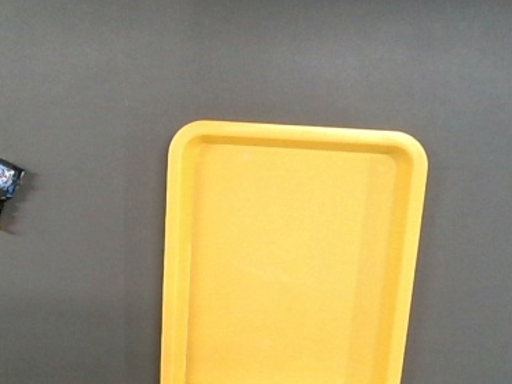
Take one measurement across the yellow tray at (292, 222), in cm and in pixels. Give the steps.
True size ≈ 26.6 cm
Edge pixels: (163, 269), (412, 283)
Apparent size = √((412 − 163)² + (283 − 269)²) = 249 px
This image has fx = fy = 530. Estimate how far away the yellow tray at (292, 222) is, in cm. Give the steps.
Distance from the camera = focal length × true size / apparent size = 530 × 26.6 / 249 = 56.6 cm
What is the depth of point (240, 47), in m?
0.56
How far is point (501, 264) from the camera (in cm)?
57.5
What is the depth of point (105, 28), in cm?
56.4
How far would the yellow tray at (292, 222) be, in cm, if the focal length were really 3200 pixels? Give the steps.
Distance from the camera = focal length × true size / apparent size = 3200 × 26.6 / 249 = 341.8 cm
